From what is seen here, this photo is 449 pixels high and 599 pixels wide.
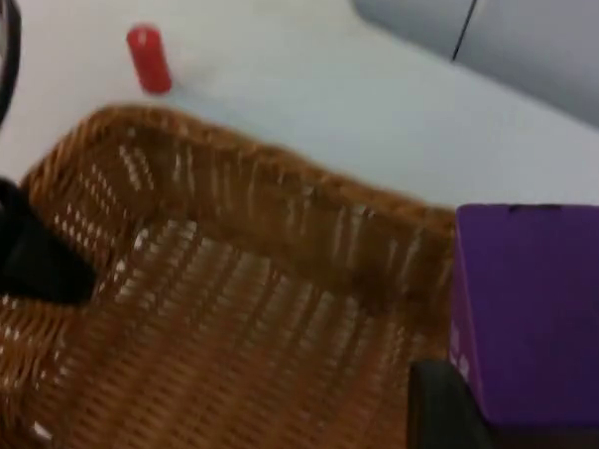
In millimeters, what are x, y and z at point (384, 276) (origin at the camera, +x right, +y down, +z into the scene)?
(58, 35, 413)

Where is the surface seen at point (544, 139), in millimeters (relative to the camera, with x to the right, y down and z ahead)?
(213, -74, 532)

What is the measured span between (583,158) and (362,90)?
19.8 centimetres

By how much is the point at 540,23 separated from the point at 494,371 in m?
0.529

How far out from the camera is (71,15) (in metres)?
0.565

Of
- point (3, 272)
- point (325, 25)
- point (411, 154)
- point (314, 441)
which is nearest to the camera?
point (3, 272)

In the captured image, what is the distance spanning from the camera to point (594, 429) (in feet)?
0.300

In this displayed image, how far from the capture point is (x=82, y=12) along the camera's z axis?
1.863ft

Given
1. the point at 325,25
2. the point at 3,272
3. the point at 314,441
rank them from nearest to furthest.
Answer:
the point at 3,272 < the point at 314,441 < the point at 325,25

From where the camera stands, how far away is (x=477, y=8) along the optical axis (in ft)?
1.889

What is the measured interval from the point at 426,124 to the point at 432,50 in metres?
0.150

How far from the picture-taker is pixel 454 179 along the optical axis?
50.7 cm

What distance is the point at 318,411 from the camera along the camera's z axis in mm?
399

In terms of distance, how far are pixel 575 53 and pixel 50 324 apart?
1.613ft

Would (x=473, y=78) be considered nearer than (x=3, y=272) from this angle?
No

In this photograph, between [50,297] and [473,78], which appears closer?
[50,297]

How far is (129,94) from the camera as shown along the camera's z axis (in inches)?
20.81

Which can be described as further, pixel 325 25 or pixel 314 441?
pixel 325 25

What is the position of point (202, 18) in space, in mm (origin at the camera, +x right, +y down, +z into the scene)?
(-91, -193, 574)

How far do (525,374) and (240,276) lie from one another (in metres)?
0.361

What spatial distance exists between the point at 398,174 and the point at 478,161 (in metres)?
0.071

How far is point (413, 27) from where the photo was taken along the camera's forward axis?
0.639 meters

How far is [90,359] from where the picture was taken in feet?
1.340
